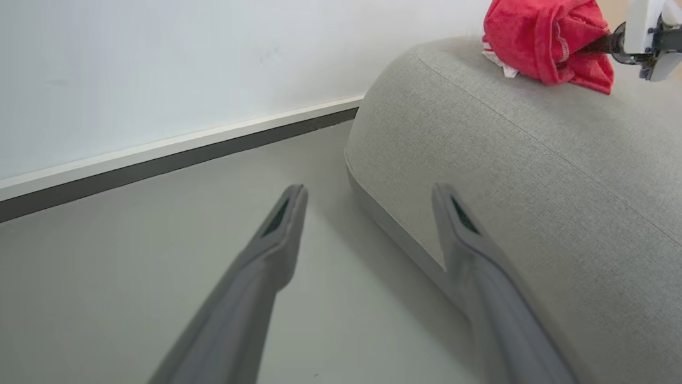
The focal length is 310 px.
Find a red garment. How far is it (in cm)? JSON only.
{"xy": [540, 30], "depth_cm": 34.2}
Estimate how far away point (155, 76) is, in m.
0.439
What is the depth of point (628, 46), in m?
0.324
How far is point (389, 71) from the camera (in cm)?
45.8
